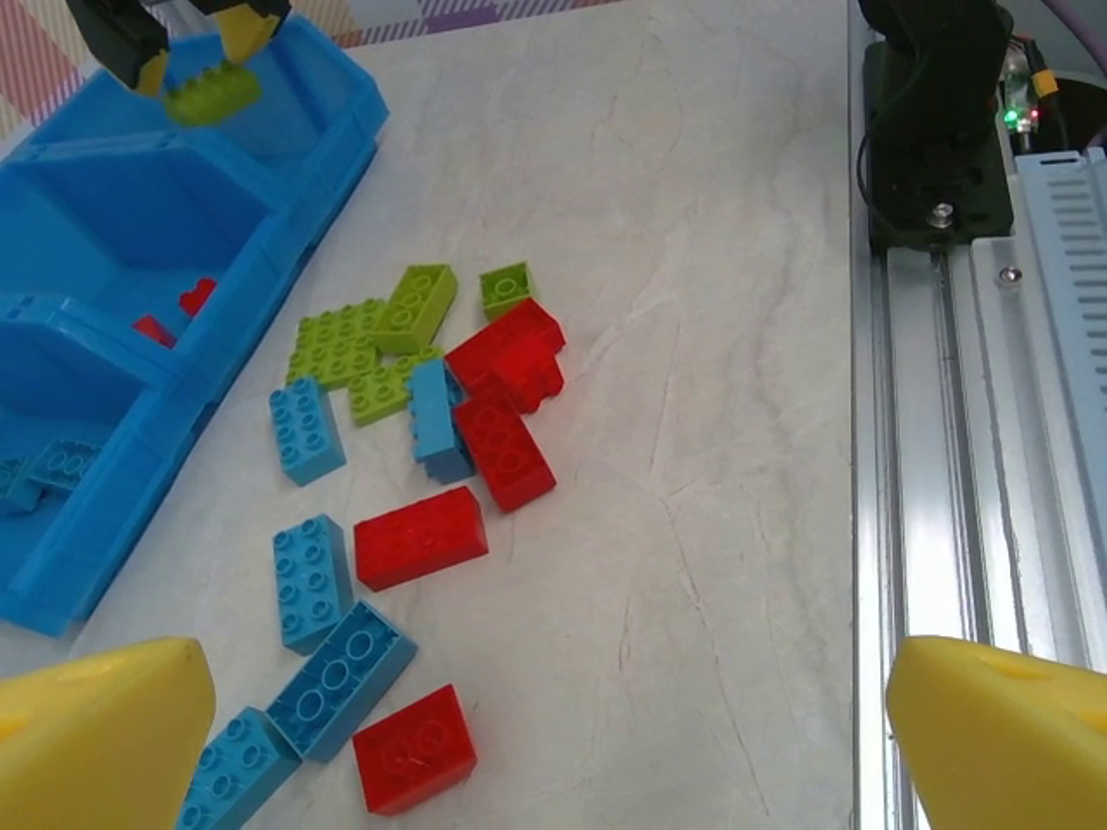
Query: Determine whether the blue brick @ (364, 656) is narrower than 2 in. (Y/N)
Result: Y
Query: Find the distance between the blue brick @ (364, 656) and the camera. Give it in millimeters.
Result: 304 mm
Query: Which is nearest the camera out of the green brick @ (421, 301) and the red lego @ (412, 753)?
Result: The red lego
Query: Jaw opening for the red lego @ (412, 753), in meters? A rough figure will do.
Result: 0.05 m
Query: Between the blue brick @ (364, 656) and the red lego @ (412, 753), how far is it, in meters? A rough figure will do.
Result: 0.05 m
